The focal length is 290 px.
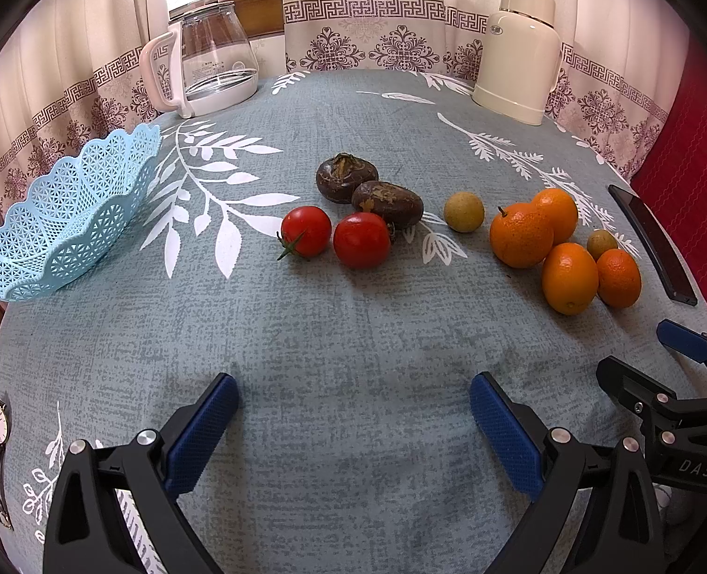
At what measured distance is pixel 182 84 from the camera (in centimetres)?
29.5

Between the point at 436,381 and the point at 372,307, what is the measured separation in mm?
45

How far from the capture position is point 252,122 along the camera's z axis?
0.929 feet

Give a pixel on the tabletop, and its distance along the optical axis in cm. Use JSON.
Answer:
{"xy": [356, 326], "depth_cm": 12.7}

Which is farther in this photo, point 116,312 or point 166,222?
point 166,222

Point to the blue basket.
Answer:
(71, 210)

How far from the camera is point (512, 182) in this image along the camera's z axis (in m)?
0.209

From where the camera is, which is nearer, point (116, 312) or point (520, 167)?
point (116, 312)

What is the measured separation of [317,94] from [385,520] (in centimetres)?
44.5

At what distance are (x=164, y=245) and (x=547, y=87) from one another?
0.532 metres

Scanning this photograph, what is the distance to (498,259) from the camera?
15.5cm

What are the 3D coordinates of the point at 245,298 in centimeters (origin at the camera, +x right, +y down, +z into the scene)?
(-5.4, 0.6, 13.6)

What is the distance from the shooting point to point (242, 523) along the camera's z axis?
0.073m

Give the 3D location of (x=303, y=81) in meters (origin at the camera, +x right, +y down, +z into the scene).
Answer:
(-0.085, -0.354, 0.396)

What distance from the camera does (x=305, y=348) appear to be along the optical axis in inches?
4.71

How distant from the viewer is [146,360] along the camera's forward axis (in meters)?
0.112

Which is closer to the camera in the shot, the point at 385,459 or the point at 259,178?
the point at 385,459

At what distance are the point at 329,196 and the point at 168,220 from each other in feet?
0.406

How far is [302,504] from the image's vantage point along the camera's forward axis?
0.081 m
